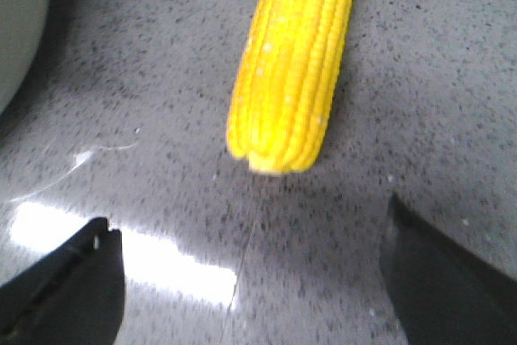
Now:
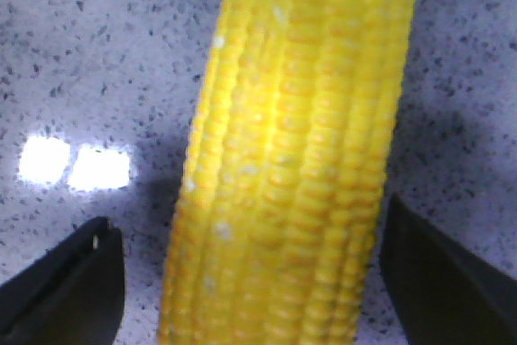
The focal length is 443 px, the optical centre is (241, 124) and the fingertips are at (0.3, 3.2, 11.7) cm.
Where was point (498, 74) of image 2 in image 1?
[410, 21]
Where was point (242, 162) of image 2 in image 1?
[277, 18]
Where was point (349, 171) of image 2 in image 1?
[325, 19]
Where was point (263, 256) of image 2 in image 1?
[284, 56]
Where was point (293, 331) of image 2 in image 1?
[297, 90]
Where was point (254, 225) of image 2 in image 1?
[281, 43]
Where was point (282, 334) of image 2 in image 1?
[292, 91]
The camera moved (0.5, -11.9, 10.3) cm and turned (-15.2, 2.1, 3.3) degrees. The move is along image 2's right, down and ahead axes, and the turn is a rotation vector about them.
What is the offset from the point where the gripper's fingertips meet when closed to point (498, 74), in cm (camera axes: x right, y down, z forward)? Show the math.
Same point in image 1: (410, 21)
Lens distortion: small
Without the rotation = (410, 21) rotated by (15.2, -2.1, -3.3) degrees = (398, -122)
Parallax in y = -122 - 74 = -196 px
Pixels from centre = -122 - 124 = -246 px
Depth = (focal length * move down - pixels from centre * move ahead) / parallax = (443 * (-11.9) - (-246) * 10.3) / (-196) = (-5271.7 - (-2533.8)) / (-196) = -2737.9 / (-196) = 14.0 cm
Right of the camera = (x - centre x) * depth / focal length = (498 - 241) * 14.0 / 443 = 8.1 cm
Down from the camera = (y - centre y) * depth / focal length = (74 - 124) * 14.0 / 443 = -1.6 cm
Offset = (right, down, depth) - fingertips = (8.1, -1.6, 14.0) - (0.3, 3.2, 11.7) = (7.8, -4.8, 2.3) cm
If I closed now, would that point be between the fingertips? no
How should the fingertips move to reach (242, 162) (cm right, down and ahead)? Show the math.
Same point in image 1: (277, 18)
Lens distortion: small
Without the rotation = (277, 18) rotated by (15.2, -2.1, -3.3) degrees = (253, -119)
Parallax in y = -119 - 162 = -281 px
Pixels from centre = -119 - 124 = -243 px
Depth = (focal length * move down - pixels from centre * move ahead) / parallax = (443 * (-11.9) - (-243) * 10.3) / (-281) = (-5271.7 - (-2502.9)) / (-281) = -2768.8 / (-281) = 9.9 cm
Right of the camera = (x - centre x) * depth / focal length = (242 - 241) * 9.9 / 443 = 0.0 cm
Down from the camera = (y - centre y) * depth / focal length = (162 - 124) * 9.9 / 443 = 0.8 cm
Offset = (right, down, depth) - fingertips = (0.0, 0.8, 9.9) - (0.3, 3.2, 11.7) = (-0.3, -2.4, -1.8) cm
If I closed now, would that point be between the fingertips? no
